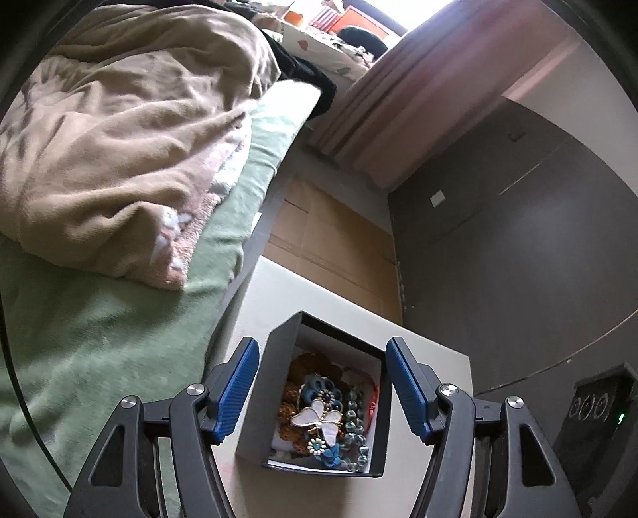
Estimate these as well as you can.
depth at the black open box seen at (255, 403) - 0.160 m.
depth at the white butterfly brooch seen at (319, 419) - 0.164 m.
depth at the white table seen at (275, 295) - 0.241 m.
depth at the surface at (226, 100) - 0.291 m.
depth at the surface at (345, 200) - 1.293 m.
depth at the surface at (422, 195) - 1.299 m.
